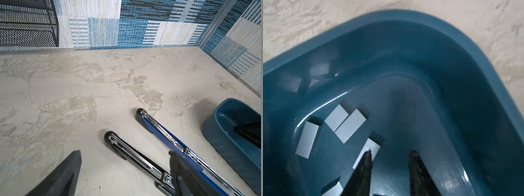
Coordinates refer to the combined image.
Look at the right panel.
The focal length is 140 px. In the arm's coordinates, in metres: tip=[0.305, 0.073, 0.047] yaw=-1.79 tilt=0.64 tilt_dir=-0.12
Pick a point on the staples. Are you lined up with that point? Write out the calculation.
Staples: pixel (350, 126)
Going straight down, the gripper lands at: (391, 149)
Offset right in the image: about -0.034 m
Offset up in the image: about 0.018 m
Image right, in the arm's axes = (cos(yaw), sin(yaw)) = (cos(-1.79), sin(-1.79)) = (-0.217, -0.976)
Image up, in the arm's axes = (-sin(yaw), cos(yaw)) = (0.976, -0.217)
Move = offset right * image right + offset up * image up = -0.034 * (-0.217, -0.976) + 0.018 * (0.976, -0.217) = (0.025, 0.029) m
Goal = tip + move = (0.305, 0.073) + (0.025, 0.029) = (0.330, 0.102) m
Length of the move = sqrt(0.025^2 + 0.029^2) = 0.038 m
Lined up (within 0.02 m)? 0.038 >= 0.02, so no
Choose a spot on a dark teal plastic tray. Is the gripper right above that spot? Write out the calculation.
Dark teal plastic tray: pixel (409, 16)
Going straight down, the gripper lands at: (391, 149)
Offset right in the image: about 0.013 m
Offset up in the image: about 0.075 m
Image right, in the arm's axes = (cos(yaw), sin(yaw)) = (cos(-1.79), sin(-1.79)) = (-0.217, -0.976)
Image up, in the arm's axes = (-sin(yaw), cos(yaw)) = (0.976, -0.217)
Move = offset right * image right + offset up * image up = 0.013 * (-0.217, -0.976) + 0.075 * (0.976, -0.217) = (0.070, -0.029) m
Goal = tip + move = (0.305, 0.073) + (0.070, -0.029) = (0.375, 0.044) m
Length of the move = sqrt(0.070^2 + (-0.029)^2) = 0.076 m
Lined up (within 0.02 m)? 0.076 >= 0.02, so no
